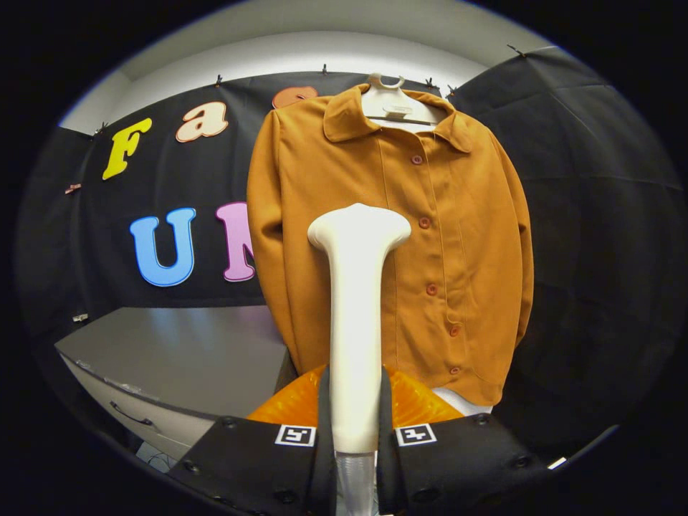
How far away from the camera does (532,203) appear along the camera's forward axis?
1.873 feet

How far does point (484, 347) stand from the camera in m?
0.29

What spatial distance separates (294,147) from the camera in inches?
10.86

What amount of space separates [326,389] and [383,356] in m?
0.20

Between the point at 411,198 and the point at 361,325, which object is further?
the point at 411,198

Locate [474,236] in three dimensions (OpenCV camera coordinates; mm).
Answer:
(181, -37, 292)

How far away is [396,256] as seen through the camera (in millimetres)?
284

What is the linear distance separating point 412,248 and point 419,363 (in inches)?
7.29

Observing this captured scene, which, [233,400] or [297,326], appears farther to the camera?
[297,326]

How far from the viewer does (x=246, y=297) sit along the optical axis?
0.80m

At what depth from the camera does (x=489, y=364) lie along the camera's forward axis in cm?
29.3

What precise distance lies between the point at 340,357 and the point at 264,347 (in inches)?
7.72

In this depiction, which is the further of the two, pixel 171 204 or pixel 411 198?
pixel 171 204

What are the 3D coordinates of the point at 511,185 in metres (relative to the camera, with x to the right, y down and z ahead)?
(0.283, -0.148, 0.309)

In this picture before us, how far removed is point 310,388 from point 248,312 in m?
0.33

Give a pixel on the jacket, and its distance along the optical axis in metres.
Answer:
(452,229), 0.288 metres

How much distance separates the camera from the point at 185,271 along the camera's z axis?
72.4 cm

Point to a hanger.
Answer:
(395, 104)

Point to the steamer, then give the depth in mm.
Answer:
(355, 316), 131 mm

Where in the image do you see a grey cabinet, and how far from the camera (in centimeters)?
[180, 365], 20.8 centimeters

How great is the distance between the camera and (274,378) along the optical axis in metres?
0.20
